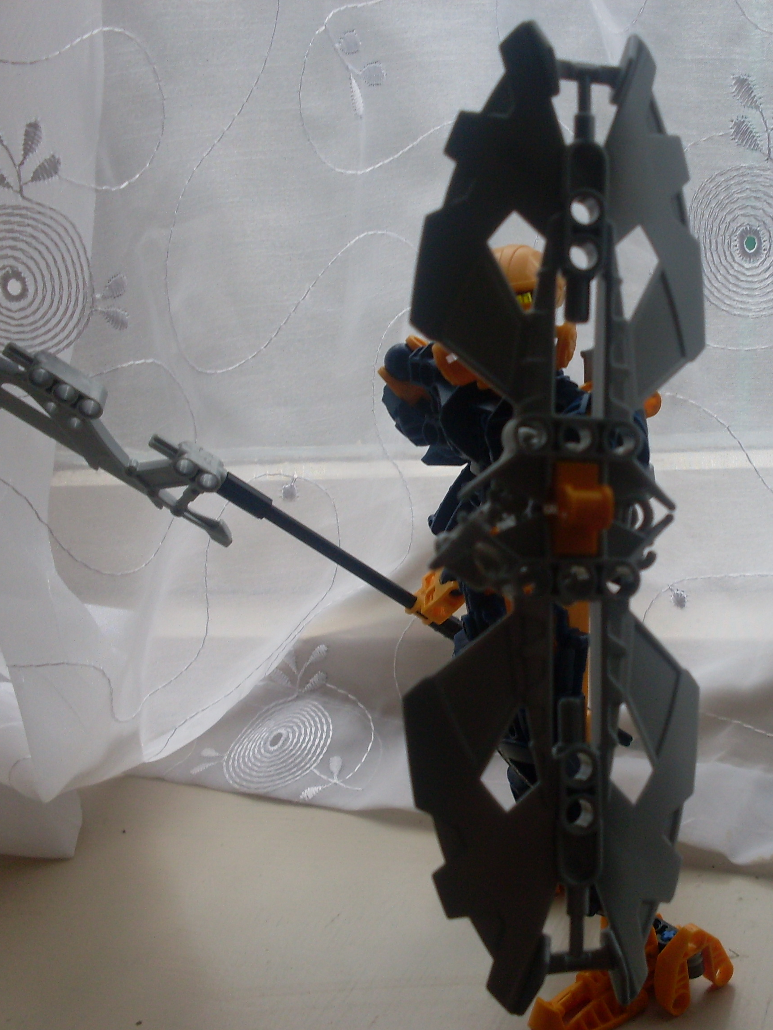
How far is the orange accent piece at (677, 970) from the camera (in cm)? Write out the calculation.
Edges: (655, 996), (724, 949)
Real size ≈ 2.6 cm
Size in the image = √((724 - 655)² + (996 - 949)²) = 83 px
Focal length ≈ 1510 px
Distance = focal length × real size / size in the image = 1510 × 2.6 / 83 = 47.3 cm
